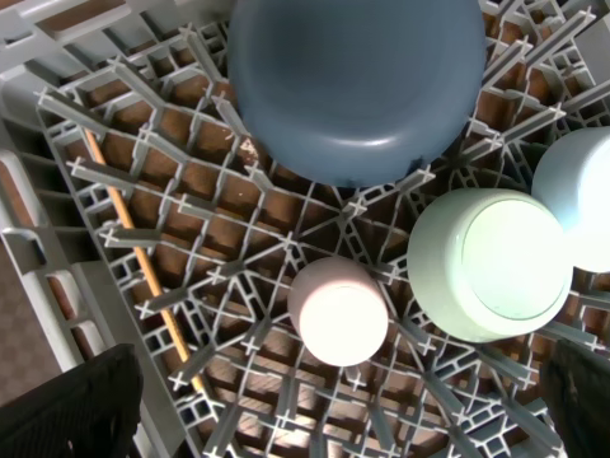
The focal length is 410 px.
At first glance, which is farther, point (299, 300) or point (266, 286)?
point (266, 286)

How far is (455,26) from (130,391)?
28.7 centimetres

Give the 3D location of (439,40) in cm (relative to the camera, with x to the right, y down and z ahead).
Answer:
(9.1, -12.8, 27.2)

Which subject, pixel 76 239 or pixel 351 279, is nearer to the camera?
pixel 351 279

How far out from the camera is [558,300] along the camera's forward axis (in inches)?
10.57

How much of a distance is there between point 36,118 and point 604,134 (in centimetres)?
45.3

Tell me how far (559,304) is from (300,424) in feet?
0.768

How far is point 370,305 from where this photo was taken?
0.861ft

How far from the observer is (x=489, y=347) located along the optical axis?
0.338 metres

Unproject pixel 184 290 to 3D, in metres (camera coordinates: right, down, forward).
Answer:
(-0.100, 0.052, 0.353)

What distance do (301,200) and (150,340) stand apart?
17.6cm

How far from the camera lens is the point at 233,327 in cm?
36.2

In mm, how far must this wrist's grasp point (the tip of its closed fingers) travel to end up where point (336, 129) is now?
211

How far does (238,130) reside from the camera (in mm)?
323

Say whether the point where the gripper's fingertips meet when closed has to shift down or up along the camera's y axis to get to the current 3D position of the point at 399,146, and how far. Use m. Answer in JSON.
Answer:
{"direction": "up", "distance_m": 0.091}

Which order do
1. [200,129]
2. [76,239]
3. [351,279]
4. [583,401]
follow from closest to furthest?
[583,401] < [351,279] < [76,239] < [200,129]

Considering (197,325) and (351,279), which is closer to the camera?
(351,279)

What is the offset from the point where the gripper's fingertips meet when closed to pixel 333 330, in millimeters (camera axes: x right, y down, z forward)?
(12, 30, 168)

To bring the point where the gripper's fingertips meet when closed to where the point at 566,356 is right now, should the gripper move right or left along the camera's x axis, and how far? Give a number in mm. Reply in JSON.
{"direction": "right", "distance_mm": 49}

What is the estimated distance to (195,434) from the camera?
0.358 meters

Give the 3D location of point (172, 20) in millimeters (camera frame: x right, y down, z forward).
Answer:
(-111, -175, 353)

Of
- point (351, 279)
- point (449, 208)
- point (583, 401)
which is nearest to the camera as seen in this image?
point (583, 401)

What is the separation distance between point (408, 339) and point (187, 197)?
0.213 metres

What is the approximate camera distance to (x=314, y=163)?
0.297m

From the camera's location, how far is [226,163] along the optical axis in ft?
1.177

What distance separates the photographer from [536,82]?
364mm

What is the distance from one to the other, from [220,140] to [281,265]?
0.402ft
